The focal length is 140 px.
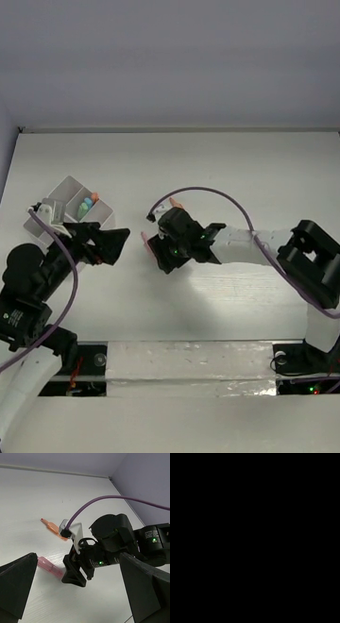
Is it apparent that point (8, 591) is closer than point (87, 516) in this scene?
Yes

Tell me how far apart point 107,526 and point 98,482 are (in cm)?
65.2

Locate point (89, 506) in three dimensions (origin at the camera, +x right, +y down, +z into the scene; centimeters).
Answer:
(1.9, -14.7, 66.3)

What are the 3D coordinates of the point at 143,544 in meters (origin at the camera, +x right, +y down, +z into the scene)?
(0.116, 0.012, 0.275)

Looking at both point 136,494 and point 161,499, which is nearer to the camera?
point 161,499

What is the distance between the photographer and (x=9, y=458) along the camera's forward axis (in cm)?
57.3

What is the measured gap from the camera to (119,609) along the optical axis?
44.3 centimetres

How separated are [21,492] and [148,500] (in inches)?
27.29

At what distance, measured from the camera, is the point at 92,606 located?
16.02 inches

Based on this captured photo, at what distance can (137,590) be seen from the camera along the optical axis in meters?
0.103

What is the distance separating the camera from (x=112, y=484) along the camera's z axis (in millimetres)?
951

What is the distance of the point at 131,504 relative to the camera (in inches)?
36.24

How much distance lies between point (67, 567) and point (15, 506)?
0.298m

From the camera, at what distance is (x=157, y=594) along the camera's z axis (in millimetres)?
75

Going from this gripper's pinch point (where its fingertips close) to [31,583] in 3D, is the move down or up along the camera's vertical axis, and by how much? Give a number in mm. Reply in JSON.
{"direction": "down", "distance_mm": 27}

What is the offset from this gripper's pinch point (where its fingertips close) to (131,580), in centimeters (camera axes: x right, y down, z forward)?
(4.7, 1.7, -3.4)

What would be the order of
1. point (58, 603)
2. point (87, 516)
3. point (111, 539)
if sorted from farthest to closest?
point (87, 516)
point (58, 603)
point (111, 539)

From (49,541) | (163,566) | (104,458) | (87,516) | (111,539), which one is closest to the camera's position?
(111,539)

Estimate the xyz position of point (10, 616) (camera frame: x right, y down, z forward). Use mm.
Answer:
(-53, 56, 95)

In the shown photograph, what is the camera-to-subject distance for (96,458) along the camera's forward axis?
798 mm

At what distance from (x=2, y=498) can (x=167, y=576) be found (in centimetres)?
52.8

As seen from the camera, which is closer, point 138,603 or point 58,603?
point 138,603

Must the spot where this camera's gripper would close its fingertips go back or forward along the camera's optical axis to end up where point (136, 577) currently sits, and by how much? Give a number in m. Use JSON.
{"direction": "back", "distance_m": 0.045}

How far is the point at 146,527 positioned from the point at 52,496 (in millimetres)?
425

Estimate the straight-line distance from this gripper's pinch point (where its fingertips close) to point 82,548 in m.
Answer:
0.179

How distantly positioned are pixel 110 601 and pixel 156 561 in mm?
244

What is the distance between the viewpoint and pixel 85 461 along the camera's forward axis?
2.544ft
